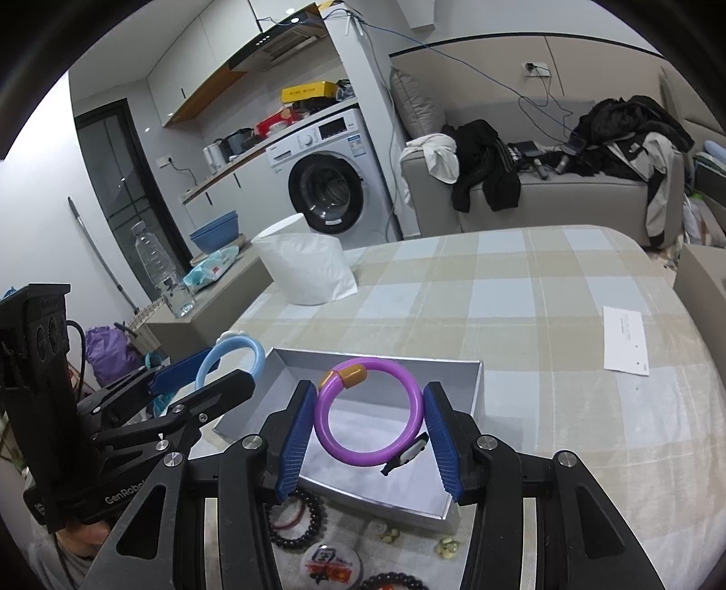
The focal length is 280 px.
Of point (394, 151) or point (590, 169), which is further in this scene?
point (394, 151)

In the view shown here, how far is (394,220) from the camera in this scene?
1428 millimetres

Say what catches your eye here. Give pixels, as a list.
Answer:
- glossy purple bangle (369, 410)

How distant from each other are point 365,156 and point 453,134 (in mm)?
448

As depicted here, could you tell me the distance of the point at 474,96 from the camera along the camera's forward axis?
116.9 centimetres

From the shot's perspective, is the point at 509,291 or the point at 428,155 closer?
the point at 509,291

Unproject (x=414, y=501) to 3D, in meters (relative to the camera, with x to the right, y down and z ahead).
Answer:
(0.029, 0.125, 0.156)

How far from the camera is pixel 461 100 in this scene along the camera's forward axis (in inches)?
47.78

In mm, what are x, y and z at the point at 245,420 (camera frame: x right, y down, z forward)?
(-108, 89, 209)

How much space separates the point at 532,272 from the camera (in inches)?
12.24

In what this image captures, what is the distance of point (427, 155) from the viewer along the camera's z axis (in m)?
0.945

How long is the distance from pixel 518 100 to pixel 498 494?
5.500 feet

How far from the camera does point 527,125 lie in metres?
1.061

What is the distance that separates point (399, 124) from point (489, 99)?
602 millimetres

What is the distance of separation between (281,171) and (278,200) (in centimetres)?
24.0

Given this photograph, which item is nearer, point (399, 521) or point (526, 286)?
point (399, 521)

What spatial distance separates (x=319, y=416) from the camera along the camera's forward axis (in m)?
0.108

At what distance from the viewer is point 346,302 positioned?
394mm
